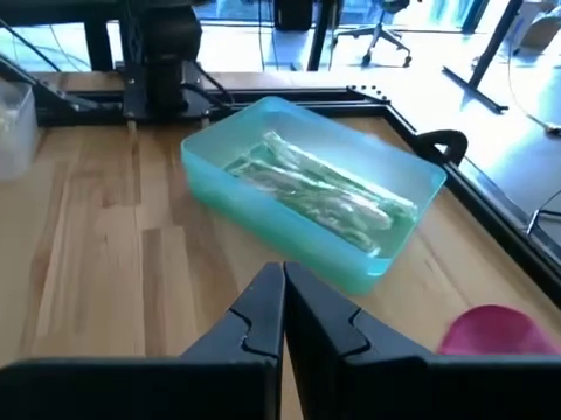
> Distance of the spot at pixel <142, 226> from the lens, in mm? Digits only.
402
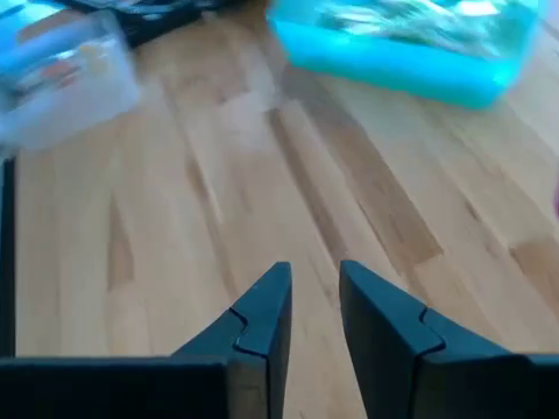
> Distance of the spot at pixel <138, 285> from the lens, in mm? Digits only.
369
